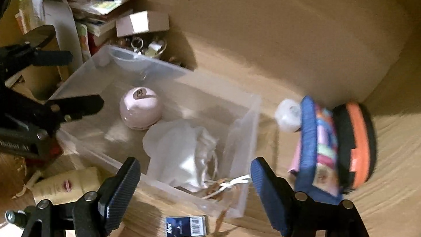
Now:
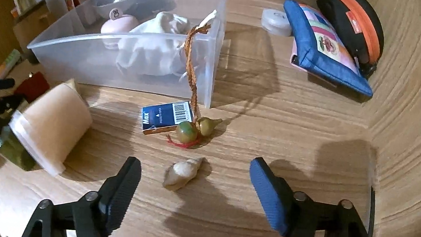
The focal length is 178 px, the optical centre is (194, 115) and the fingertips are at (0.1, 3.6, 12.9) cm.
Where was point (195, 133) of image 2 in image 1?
out of view
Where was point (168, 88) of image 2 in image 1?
[186, 198]
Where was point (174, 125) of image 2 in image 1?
[190, 236]
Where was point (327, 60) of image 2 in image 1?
[316, 191]
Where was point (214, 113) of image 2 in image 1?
[219, 225]
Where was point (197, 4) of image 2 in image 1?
[225, 100]
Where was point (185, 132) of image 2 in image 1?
out of view
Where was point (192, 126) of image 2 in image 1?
out of view
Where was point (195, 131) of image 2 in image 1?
out of view
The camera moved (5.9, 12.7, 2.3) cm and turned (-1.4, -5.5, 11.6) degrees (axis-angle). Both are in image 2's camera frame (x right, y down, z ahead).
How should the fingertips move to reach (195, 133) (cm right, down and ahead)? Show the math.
In image 1: out of view, so can't triangulate
Estimated depth ≈ 14.3 cm
Right of the camera = (x − centre x) × depth ÷ focal length = (195 − 194) × 14.3 ÷ 178 = 0.1 cm
Down from the camera = (y − centre y) × depth ÷ focal length = (133 − 115) × 14.3 ÷ 178 = 1.4 cm
Offset = (right, down, depth) − fingertips = (0.1, 1.4, 14.3) − (0.1, 3.6, 12.9) = (0.0, -2.2, 1.4) cm
Between the fingers? no
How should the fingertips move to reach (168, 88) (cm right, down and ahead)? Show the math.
In image 1: (186, 198)
Lens distortion: too large to triangulate
Estimated depth ≈ 17.3 cm
Right of the camera = (x − centre x) × depth ÷ focal length = (168 − 194) × 17.3 ÷ 178 = -2.5 cm
Down from the camera = (y − centre y) × depth ÷ focal length = (88 − 115) × 17.3 ÷ 178 = -2.6 cm
Offset = (right, down, depth) − fingertips = (-2.5, -2.6, 17.3) − (0.1, 3.6, 12.9) = (-2.6, -6.2, 4.4) cm
Between the fingers? no
